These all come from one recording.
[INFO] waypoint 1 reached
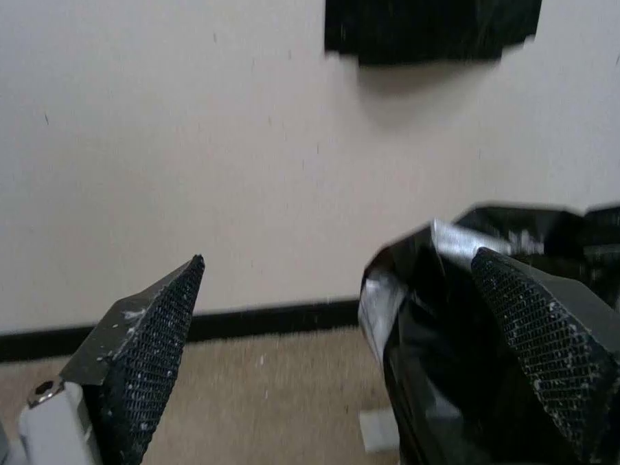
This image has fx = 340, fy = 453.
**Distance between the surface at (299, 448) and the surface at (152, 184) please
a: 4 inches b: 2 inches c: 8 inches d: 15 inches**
d

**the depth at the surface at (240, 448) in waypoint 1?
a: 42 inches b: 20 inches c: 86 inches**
b

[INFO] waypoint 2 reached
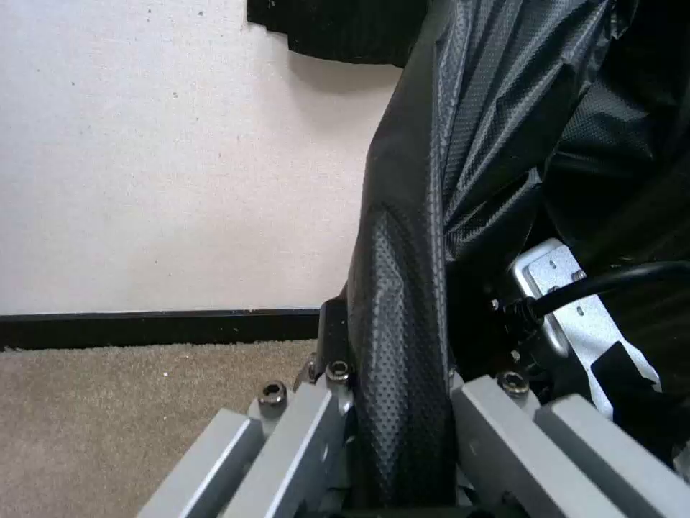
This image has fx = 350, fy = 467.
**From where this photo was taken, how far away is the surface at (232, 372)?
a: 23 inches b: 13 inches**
a

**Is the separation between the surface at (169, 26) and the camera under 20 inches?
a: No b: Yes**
b

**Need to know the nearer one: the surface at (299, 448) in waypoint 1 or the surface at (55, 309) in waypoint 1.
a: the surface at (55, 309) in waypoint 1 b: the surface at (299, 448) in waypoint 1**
b

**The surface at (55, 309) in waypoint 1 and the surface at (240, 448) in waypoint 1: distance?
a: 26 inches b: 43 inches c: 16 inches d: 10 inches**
c

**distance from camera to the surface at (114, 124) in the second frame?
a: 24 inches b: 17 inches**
b

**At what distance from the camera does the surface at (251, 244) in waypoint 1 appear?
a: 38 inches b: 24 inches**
b

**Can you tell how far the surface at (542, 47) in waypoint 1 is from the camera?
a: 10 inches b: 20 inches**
b

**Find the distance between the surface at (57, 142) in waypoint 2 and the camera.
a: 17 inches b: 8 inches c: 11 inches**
a

